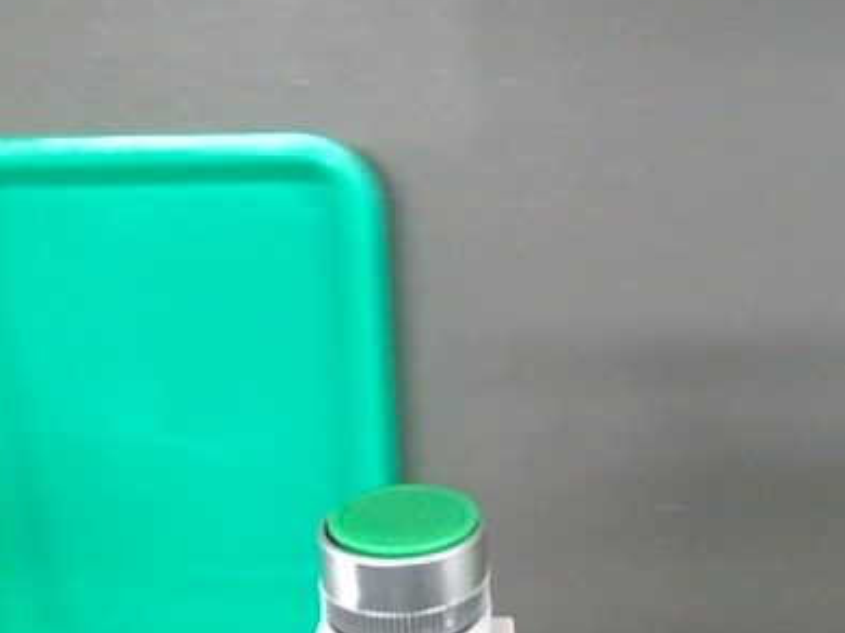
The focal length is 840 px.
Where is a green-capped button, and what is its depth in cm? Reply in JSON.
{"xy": [409, 521], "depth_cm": 14.4}
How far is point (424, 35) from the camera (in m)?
0.418
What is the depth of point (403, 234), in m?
0.447
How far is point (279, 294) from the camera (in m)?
0.457
